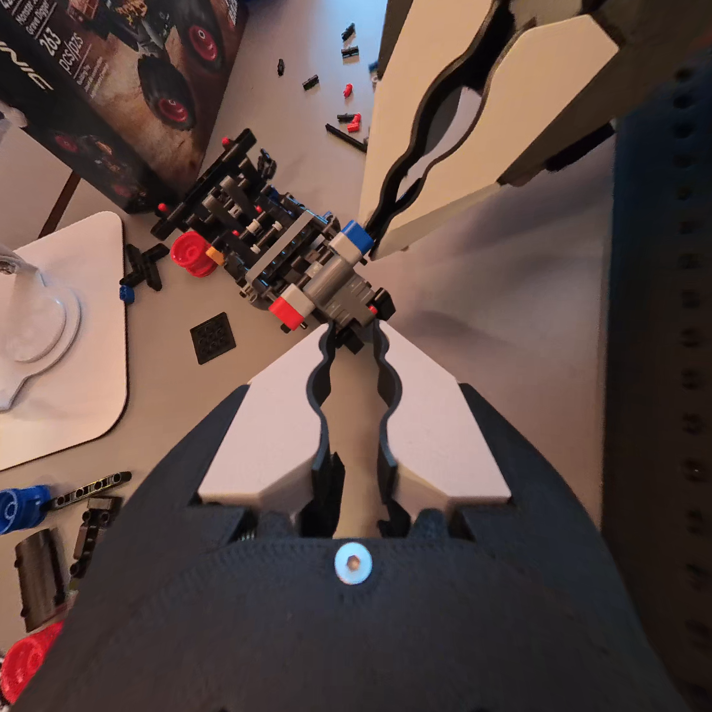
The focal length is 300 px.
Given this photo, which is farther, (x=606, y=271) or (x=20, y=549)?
(x=20, y=549)

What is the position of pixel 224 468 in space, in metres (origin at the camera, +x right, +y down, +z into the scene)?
(-0.030, 0.026, 0.069)

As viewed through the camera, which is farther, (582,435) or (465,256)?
(465,256)

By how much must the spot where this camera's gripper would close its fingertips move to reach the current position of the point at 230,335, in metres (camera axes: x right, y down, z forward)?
(-0.096, 0.000, 0.078)

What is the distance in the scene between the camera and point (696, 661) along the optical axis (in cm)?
11.9

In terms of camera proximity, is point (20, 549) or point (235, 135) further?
point (235, 135)

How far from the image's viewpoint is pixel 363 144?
0.815 ft

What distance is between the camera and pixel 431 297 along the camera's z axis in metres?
0.206

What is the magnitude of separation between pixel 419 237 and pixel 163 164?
0.246 metres

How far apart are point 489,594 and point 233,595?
1.54 inches

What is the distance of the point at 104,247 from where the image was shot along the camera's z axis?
285 mm

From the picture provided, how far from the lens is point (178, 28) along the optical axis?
25.3 cm

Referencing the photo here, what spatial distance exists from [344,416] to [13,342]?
0.308 metres

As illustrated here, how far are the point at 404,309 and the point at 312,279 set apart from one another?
0.288 feet

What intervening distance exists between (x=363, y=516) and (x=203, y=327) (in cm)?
18.3

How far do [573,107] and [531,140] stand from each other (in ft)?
0.040

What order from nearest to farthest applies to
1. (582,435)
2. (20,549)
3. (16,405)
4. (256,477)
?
(256,477)
(582,435)
(20,549)
(16,405)

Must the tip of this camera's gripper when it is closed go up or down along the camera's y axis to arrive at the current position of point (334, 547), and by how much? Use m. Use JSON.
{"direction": "down", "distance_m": 0.048}

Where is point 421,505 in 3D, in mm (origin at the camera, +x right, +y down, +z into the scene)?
(15, 34, 67)

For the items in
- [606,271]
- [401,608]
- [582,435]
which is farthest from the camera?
[606,271]

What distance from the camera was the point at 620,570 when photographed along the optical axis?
0.457ft

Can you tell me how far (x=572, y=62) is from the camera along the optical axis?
0.287 feet

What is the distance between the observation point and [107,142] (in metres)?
0.221

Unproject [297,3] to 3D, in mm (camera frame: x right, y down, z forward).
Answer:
(-64, -385, 326)

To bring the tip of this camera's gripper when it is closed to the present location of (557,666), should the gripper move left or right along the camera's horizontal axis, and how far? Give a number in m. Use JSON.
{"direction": "right", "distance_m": 0.026}

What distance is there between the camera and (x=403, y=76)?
108 mm

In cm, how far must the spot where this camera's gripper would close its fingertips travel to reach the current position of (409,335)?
6.2
